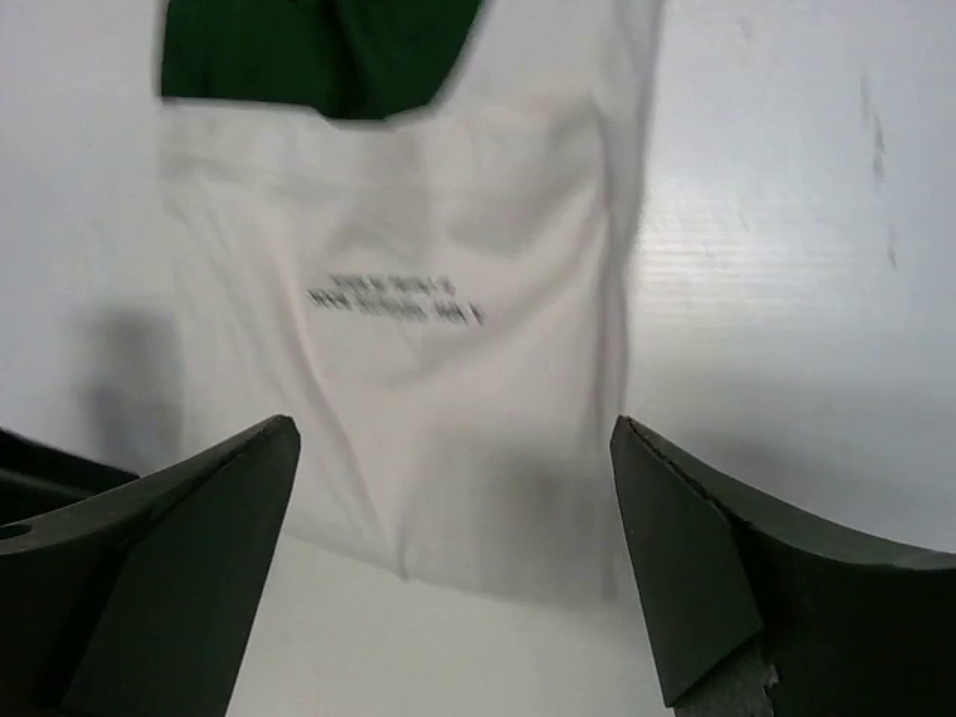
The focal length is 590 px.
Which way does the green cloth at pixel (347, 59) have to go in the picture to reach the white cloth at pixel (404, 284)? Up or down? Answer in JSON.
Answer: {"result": "down"}
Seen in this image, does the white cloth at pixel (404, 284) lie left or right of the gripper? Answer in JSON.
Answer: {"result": "left"}
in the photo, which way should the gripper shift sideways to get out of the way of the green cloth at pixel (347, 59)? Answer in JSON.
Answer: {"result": "right"}
